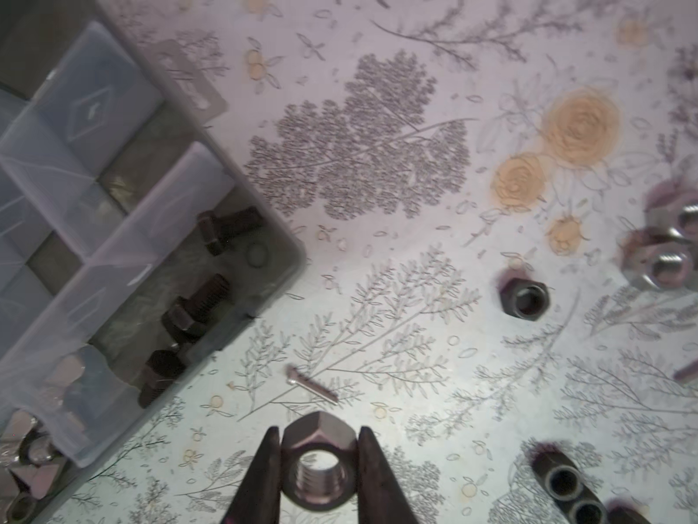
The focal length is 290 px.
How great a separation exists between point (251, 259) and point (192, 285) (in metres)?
0.041

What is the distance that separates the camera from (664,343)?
18.2 cm

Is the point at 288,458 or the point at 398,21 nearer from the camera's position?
the point at 288,458

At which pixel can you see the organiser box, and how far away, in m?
[104,253], 0.124 m

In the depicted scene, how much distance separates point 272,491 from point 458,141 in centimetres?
17.6

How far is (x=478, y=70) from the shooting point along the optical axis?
17.2 cm

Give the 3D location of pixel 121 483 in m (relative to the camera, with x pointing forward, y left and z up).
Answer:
(0.185, 0.158, -0.143)

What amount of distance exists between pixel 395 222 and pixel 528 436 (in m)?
0.145

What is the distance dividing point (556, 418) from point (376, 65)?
220mm

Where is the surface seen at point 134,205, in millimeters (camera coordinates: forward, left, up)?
(174, 135, 33)

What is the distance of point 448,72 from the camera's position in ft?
0.564

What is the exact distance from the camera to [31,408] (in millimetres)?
128

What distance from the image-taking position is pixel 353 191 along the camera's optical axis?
0.175m

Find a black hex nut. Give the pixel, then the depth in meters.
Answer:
(316,428), 0.084 meters

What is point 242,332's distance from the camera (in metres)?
0.172

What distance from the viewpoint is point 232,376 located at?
0.594ft

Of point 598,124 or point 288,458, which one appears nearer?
point 288,458

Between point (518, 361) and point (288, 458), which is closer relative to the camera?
point (288, 458)

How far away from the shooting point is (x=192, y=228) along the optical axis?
0.567 feet
